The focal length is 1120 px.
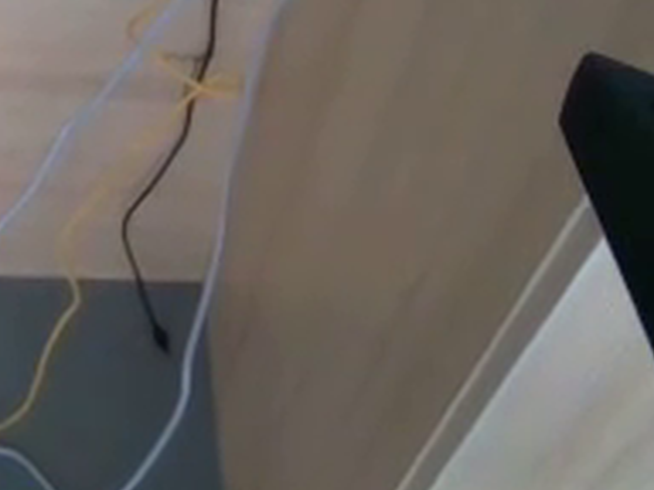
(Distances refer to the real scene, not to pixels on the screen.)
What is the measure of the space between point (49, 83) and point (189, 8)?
0.14 metres

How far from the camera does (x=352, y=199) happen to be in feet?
2.42

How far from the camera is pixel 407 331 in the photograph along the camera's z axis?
0.66 meters

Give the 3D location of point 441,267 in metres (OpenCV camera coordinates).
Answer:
(0.055, 0.012, 0.612)

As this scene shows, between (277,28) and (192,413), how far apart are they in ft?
1.35

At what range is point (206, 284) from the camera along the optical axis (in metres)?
1.14

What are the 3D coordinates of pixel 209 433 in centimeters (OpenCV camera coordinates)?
(-11.7, 18.5, 110.3)

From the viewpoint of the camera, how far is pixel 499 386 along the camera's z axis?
56.9 cm

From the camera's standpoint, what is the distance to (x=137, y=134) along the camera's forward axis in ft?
3.24

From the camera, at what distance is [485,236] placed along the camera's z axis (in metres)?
0.57

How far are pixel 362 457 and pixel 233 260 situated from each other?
1.143 feet

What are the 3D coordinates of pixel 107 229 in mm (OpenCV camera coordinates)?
(-217, -11, 1091)

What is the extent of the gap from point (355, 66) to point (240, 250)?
1.096 feet

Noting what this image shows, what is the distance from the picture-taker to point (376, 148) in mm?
698

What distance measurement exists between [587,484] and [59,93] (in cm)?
51.3

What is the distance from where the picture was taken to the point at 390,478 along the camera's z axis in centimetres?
68.3

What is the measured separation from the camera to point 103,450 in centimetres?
106.1
